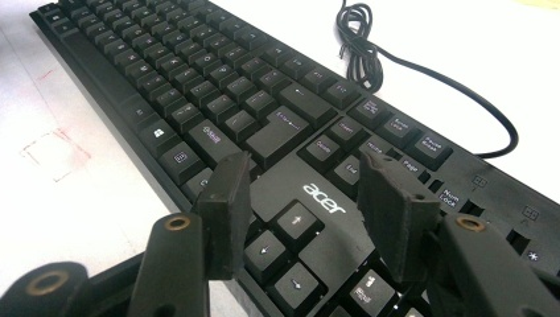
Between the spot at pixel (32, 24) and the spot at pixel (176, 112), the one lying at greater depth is the spot at pixel (32, 24).
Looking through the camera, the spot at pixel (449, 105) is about 20 cm away.
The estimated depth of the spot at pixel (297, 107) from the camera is 17 cm.
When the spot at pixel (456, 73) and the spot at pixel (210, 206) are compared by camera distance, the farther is the spot at pixel (456, 73).
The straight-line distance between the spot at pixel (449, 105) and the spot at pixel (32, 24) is 38 cm.
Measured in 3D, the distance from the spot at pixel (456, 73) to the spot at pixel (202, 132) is 19 cm.
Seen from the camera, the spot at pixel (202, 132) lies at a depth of 16 cm.
